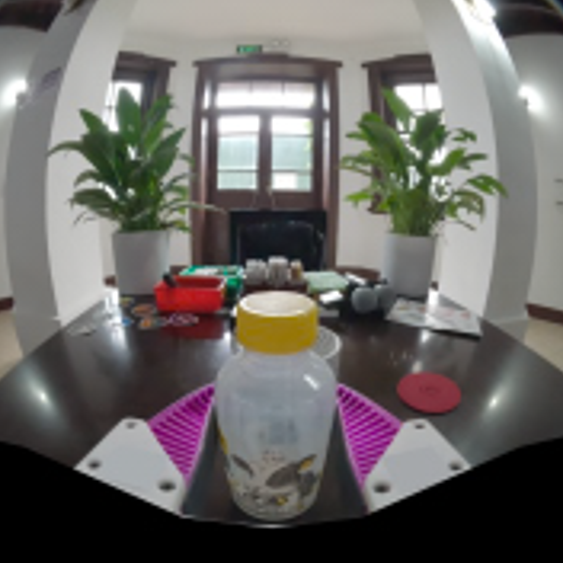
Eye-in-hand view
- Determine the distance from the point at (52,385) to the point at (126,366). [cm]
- ~13.2 cm
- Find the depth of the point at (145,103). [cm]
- ~294.8 cm
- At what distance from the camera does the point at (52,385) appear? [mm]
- ~278 mm
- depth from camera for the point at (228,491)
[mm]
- ~189 mm
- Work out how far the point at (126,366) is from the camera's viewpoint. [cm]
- ~37.0 cm
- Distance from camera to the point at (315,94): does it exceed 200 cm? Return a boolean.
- True
